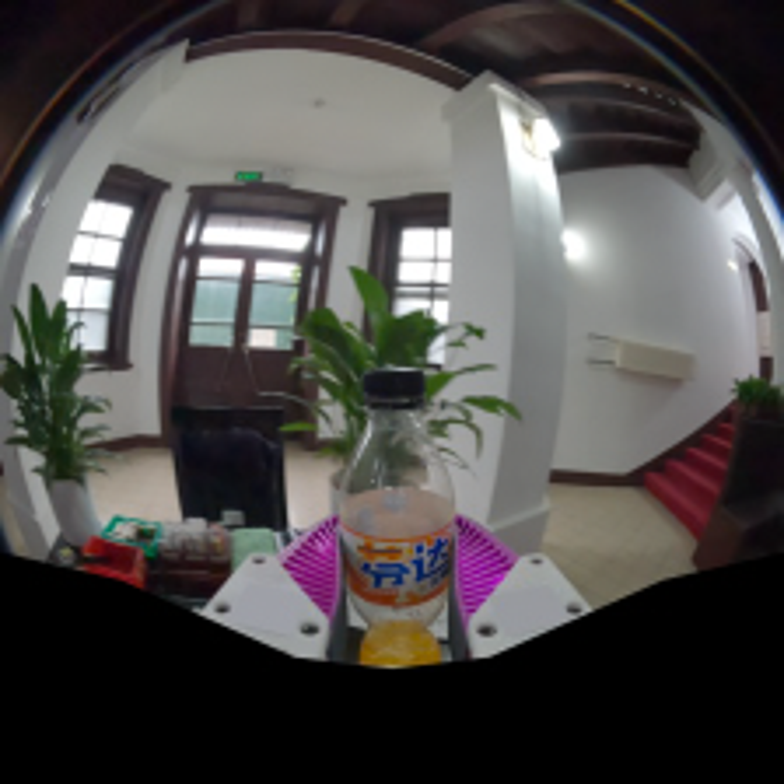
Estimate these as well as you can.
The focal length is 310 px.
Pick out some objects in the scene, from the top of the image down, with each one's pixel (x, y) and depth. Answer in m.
wall lamp: [572, 243], 2.648 m
brown wooden door: [243, 306], 3.311 m
black office chair: [222, 463], 0.850 m

